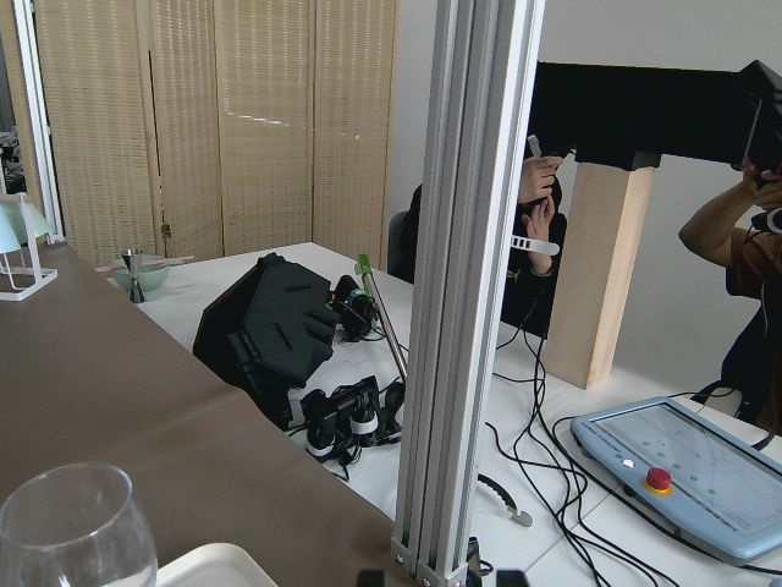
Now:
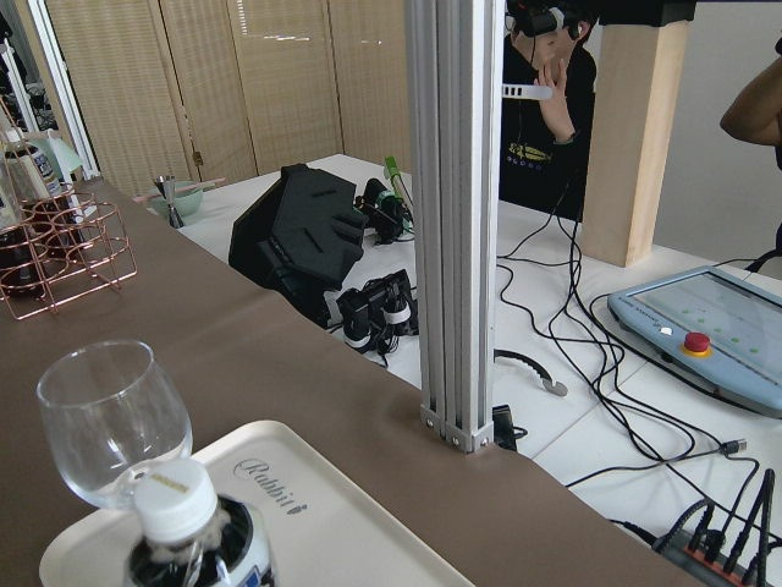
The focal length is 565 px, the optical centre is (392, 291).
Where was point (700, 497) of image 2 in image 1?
out of view
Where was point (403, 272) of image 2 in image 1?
[373, 379]
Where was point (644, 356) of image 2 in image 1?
[606, 487]
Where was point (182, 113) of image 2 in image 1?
[157, 184]
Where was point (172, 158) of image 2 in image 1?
[140, 228]
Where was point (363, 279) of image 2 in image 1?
[329, 379]
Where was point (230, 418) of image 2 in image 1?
[182, 536]
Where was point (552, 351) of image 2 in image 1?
[517, 475]
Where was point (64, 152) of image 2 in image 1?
[33, 218]
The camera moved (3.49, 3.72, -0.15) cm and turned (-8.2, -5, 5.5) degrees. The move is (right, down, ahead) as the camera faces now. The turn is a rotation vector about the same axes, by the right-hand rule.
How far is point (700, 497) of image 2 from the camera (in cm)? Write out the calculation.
Same point in image 1: out of view, so can't triangulate
Estimated depth ≈ 57.1 cm
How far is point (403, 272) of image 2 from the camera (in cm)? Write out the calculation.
Same point in image 1: (373, 379)
Lens distortion: small
With the camera's turn undone = (373, 379) rotated by (8.2, 5, -5.5) degrees = (427, 297)
Shift in y = 297 − 272 = 25 px
Pixels from centre = 297 − 291 = 6 px
Depth = (focal length × move down − pixels from centre × move ahead) ÷ shift = (565 × 3.72 − 6 × (-0.15)) ÷ 25 = (2101.8 − (-0.9)) ÷ 25 = 2102.7 ÷ 25 = 84.1 cm
